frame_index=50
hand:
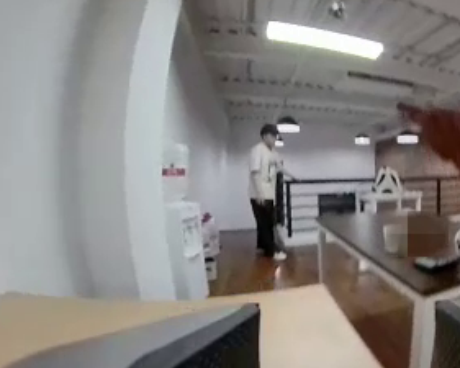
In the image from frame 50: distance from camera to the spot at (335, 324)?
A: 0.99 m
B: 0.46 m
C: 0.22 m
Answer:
B: 0.46 m
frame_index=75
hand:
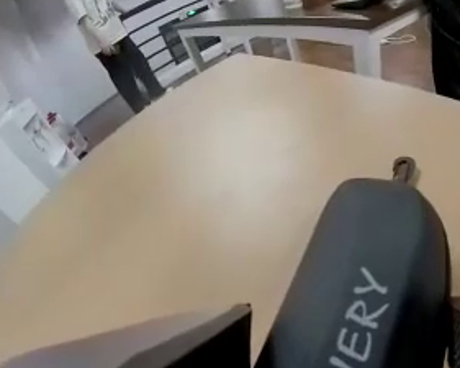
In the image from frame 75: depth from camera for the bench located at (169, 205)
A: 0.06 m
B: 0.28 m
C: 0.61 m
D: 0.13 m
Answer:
B: 0.28 m
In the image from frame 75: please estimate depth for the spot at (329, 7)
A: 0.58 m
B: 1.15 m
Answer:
A: 0.58 m
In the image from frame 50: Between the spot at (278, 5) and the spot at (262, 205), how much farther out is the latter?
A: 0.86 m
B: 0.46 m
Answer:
A: 0.86 m
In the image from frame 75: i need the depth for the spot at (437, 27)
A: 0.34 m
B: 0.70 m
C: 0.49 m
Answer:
C: 0.49 m
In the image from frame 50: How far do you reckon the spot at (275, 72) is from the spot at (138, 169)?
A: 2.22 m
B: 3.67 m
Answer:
B: 3.67 m
